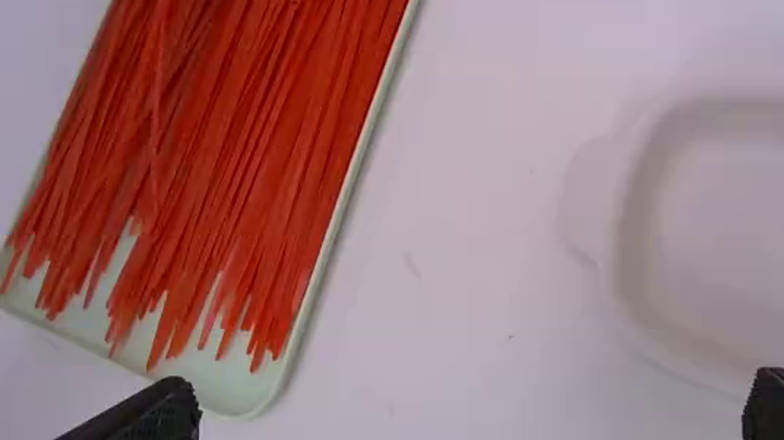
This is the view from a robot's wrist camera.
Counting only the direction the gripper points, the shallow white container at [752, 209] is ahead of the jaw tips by 19 centimeters.
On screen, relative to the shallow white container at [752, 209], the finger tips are lower.
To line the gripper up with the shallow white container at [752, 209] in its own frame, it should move 14 centimeters right and 6 centimeters down.
